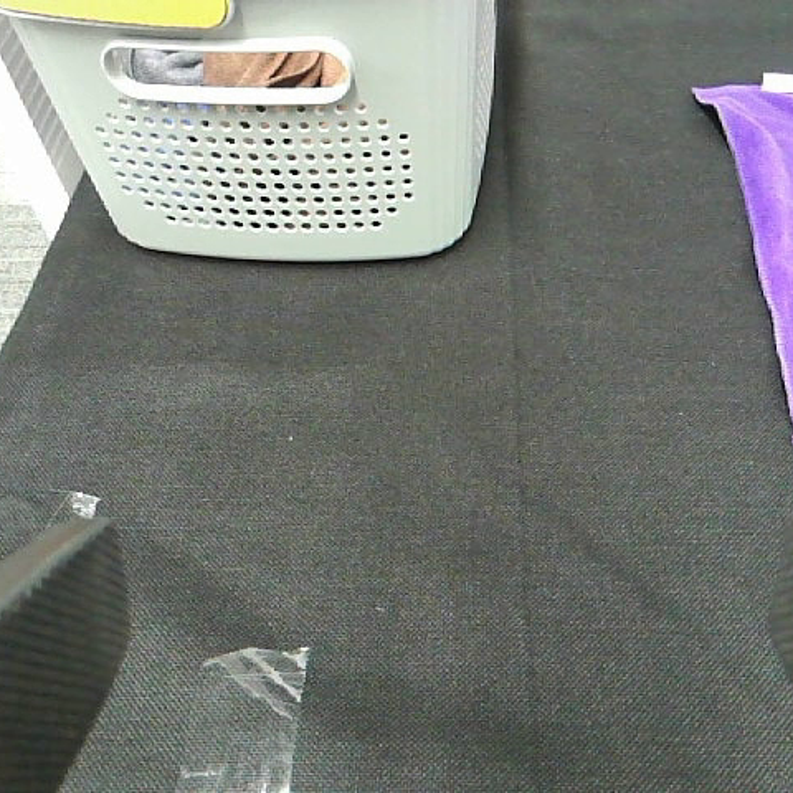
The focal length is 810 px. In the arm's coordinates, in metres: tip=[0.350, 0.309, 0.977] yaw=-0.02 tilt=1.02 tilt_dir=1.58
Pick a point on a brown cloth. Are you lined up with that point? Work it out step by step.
Brown cloth: pixel (265, 68)
Going straight down, the gripper lands: below the image
Error right in the image ≈ -0.091 m
Error up in the image ≈ 0.299 m
Image right, in the arm's axes = (cos(yaw), sin(yaw)) = (cos(-0.02), sin(-0.02)) = (1.000, -0.020)
Image up, in the arm's axes = (-sin(yaw), cos(yaw)) = (0.020, 1.000)
Move = error right × image right + error up × image up = -0.091 × (1.000, -0.020) + 0.299 × (0.020, 1.000) = (-0.085, 0.301) m
Target = tip + move = (0.350, 0.309) + (-0.085, 0.301) = (0.265, 0.610) m
Distance to move = √((-0.085)² + 0.301²) = 0.313 m
Lined up (within 0.02 m)? 0.313 ≥ 0.02, so no
